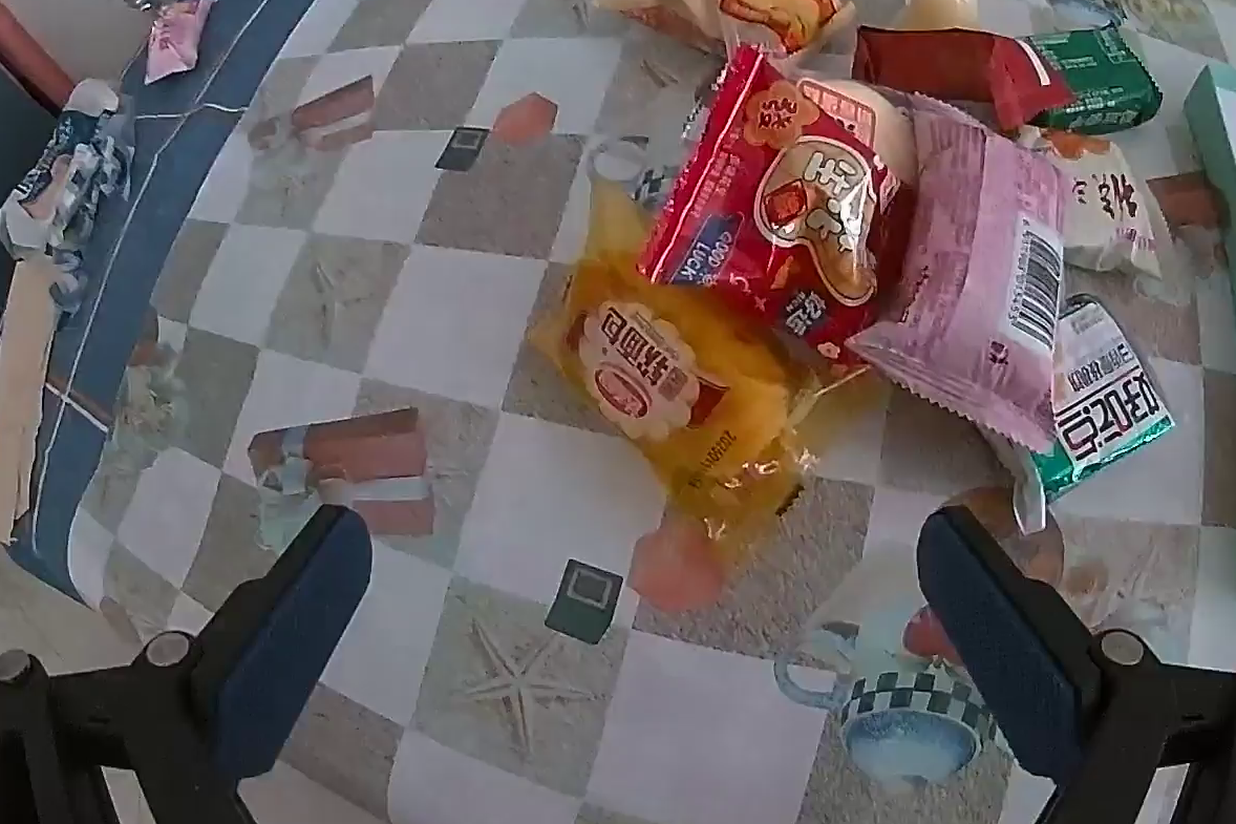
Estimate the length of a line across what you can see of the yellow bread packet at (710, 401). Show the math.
Physical size ≈ 8.9 cm
Endpoints: (566, 288), (804, 475)
Size in pixels = √((804 − 566)² + (475 − 288)²) = 303 px
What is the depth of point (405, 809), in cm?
17.3
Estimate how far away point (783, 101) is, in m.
0.165
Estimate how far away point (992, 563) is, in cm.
8.3
